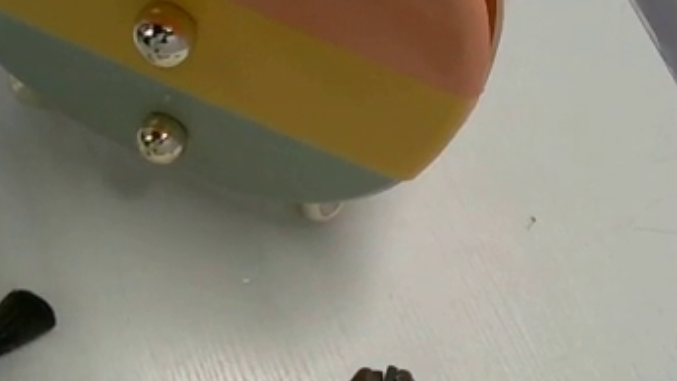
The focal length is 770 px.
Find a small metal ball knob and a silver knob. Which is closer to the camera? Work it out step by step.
Small metal ball knob: pixel (165, 32), depth ≈ 27.3 cm
Silver knob: pixel (161, 136), depth ≈ 34.2 cm
Compare the depths: 27.3 < 34.2
Closer to the camera: small metal ball knob
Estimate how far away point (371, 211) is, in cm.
43.7
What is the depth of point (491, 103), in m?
0.49
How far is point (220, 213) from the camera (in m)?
0.41
